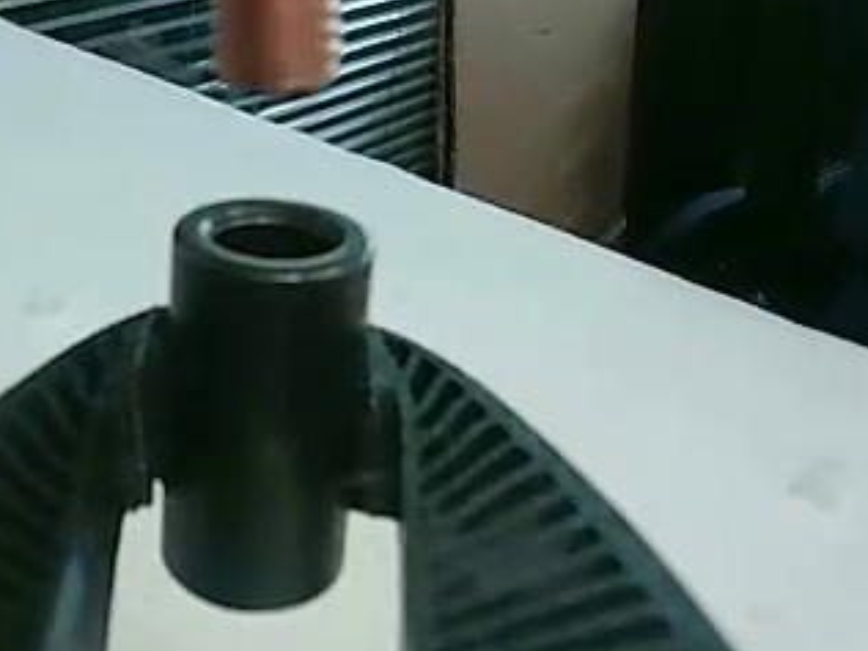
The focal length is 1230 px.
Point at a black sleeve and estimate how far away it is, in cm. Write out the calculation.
Position in the image: (270, 435)
Edge pixels: (246, 199), (292, 608)
Apparent size = √((292 − 246)² + (608 − 199)²) = 412 px
Actual size ≈ 4.5 cm
Depth = focal length × actual size / apparent size = 1230 × 4.5 / 412 = 13.4 cm
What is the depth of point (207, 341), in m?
0.127
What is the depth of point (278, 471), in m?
0.128
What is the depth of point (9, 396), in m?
0.120
